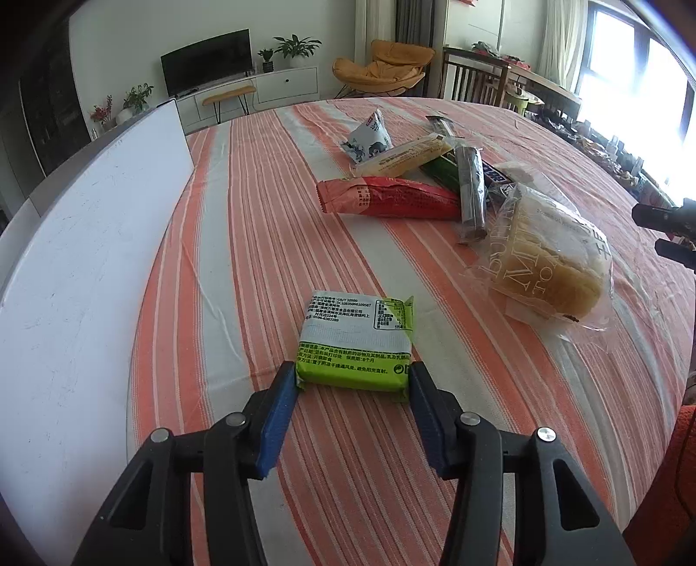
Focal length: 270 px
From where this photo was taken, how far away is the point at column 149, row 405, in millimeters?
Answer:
109 mm.
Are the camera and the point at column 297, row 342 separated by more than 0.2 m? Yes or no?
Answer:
No.
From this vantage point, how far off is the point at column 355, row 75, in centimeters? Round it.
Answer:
141 cm.
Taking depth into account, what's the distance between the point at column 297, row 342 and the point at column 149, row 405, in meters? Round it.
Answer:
0.10 m.
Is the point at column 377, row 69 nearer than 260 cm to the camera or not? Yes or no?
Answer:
Yes.
